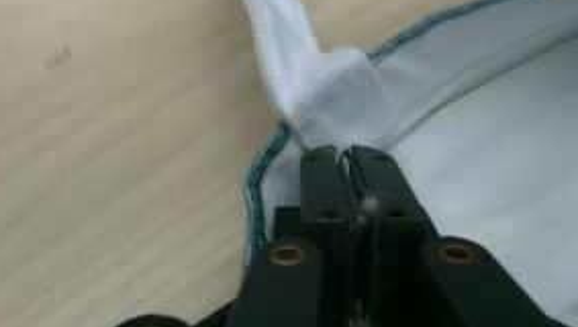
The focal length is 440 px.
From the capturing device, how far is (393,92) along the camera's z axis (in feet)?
0.526

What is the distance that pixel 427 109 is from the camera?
16.2 centimetres

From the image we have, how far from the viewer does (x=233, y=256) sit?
139 mm

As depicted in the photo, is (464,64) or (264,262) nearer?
(264,262)

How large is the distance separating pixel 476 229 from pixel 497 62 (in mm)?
72

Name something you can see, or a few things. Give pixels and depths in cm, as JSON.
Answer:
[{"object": "white handle strap", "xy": [270, 29], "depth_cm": 14.7}]

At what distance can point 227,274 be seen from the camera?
13.6 cm

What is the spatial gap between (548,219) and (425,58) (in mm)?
72

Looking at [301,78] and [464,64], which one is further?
[464,64]

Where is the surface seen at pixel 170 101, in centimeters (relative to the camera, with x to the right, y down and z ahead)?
(-4.2, -2.2, 15.7)

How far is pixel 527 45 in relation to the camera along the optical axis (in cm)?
17.5

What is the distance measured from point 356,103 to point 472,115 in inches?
1.93

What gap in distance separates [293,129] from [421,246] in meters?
0.068

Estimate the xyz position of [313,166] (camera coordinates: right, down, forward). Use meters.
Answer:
(0.006, 0.001, 0.109)

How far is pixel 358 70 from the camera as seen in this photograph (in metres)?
0.142

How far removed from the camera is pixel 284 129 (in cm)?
14.5

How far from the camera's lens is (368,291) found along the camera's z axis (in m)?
0.087
